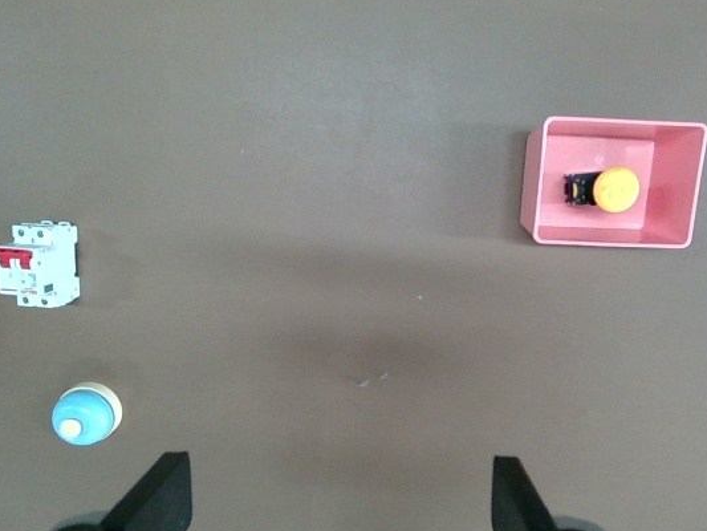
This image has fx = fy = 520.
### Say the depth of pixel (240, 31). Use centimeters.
49.4 centimeters.

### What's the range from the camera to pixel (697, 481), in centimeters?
56.0 centimeters.

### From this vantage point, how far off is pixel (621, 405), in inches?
21.5 inches.

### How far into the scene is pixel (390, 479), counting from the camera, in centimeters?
57.1 centimeters.

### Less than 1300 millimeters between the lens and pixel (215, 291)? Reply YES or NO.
YES.

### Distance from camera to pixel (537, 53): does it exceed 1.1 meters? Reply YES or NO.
NO.

